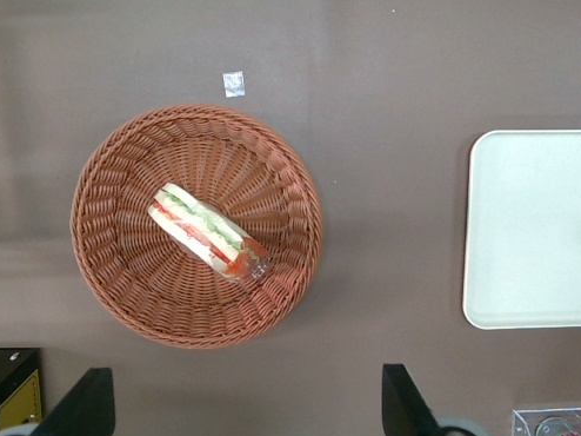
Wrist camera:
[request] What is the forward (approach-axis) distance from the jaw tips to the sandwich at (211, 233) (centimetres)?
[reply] 32.9 cm
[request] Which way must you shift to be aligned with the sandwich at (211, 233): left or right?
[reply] Left
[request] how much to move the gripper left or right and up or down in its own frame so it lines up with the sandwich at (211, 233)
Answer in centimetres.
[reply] Left 5.9 cm, then down 3.4 cm
